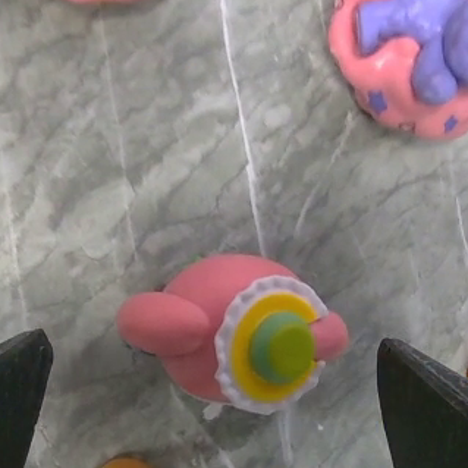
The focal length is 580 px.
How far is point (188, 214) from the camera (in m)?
0.184
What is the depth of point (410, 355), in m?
0.128
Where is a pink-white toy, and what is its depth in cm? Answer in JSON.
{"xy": [242, 335], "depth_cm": 12.9}
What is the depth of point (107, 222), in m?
0.178
